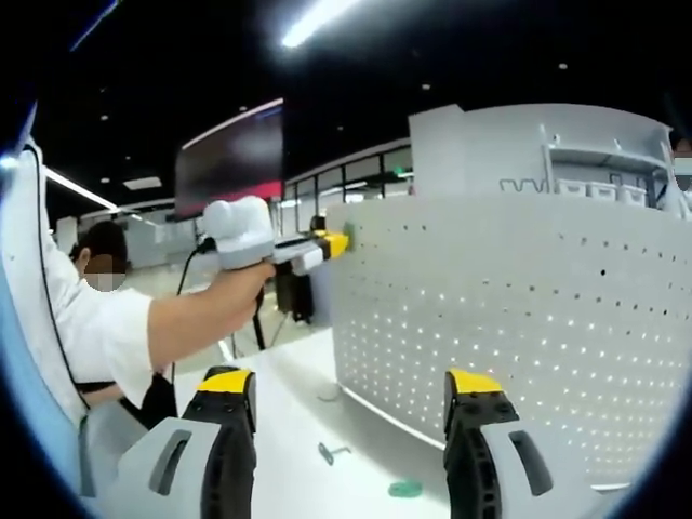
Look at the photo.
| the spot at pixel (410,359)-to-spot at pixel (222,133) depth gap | 33.2 cm. |
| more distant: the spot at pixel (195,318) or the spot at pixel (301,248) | The spot at pixel (301,248). |
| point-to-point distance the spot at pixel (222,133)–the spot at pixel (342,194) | 424.1 cm. |
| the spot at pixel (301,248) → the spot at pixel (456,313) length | 20.0 cm. |
